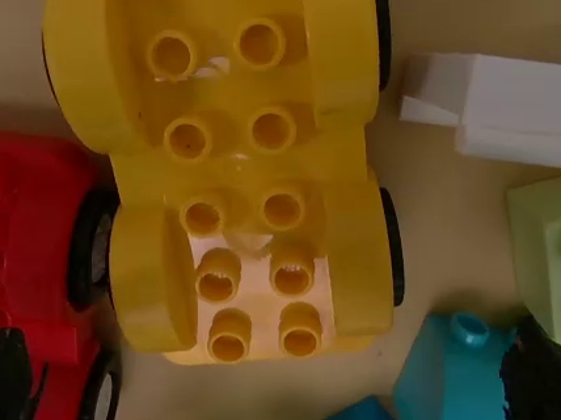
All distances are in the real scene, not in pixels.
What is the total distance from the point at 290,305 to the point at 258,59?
0.053 m

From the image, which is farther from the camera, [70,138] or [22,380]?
[70,138]

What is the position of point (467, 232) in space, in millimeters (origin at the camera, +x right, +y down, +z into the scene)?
(47, 6, 132)

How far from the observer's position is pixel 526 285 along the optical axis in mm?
130

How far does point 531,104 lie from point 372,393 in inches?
4.06

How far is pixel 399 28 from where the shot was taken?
11.2 cm

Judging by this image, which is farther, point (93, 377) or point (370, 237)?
point (93, 377)

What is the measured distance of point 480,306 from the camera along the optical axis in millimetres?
141

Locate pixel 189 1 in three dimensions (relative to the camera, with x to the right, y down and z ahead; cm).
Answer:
(-1.6, -3.7, 8.7)

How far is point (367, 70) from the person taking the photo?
8.5 centimetres

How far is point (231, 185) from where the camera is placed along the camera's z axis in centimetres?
10.2

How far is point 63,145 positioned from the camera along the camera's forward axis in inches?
4.49

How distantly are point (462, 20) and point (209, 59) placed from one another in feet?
0.192

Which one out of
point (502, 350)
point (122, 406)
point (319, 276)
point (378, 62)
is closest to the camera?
point (378, 62)

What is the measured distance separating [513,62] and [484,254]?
69mm

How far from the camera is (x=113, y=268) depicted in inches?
4.09

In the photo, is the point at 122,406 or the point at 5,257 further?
the point at 122,406

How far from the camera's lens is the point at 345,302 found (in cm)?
10.3

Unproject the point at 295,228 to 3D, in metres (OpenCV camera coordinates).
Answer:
(0.003, 0.004, 0.104)

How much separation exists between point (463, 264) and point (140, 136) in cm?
8.9

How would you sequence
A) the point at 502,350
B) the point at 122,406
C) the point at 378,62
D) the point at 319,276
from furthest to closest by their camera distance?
the point at 122,406 → the point at 502,350 → the point at 319,276 → the point at 378,62

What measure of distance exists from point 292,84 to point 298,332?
0.056 meters

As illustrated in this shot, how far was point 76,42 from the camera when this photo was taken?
8.3 cm
